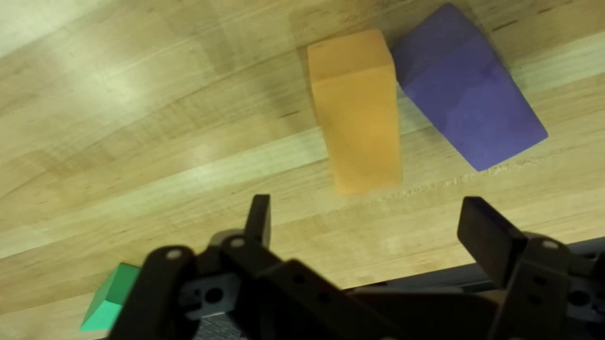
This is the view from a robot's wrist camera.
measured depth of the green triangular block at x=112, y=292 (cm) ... 28.8
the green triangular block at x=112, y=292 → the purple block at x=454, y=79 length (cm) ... 29.8
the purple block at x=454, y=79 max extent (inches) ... 3.2
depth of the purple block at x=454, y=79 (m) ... 0.155
